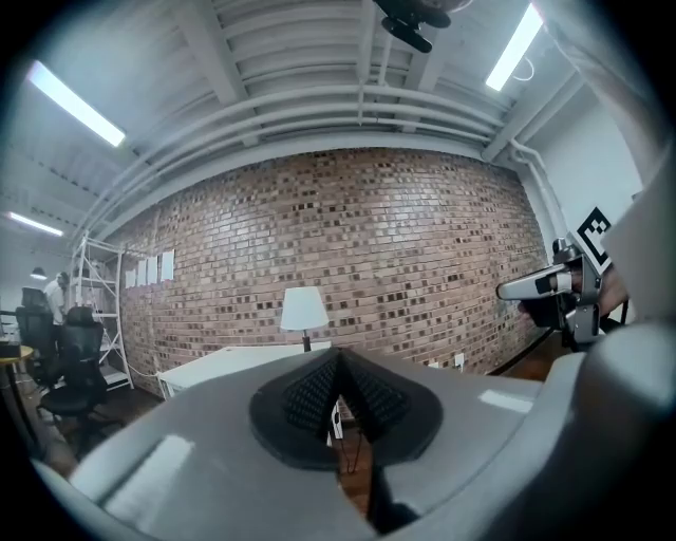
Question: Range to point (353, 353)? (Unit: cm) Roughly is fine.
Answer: roughly 10 cm

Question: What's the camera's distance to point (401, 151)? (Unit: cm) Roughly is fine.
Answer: roughly 132 cm

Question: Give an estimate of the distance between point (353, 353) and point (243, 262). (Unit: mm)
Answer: roughly 1268 mm

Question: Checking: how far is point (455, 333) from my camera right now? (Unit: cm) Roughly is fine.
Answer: roughly 106 cm

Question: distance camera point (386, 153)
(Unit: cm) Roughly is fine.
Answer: roughly 131 cm

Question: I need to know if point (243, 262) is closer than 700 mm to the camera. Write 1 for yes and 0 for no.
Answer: 0

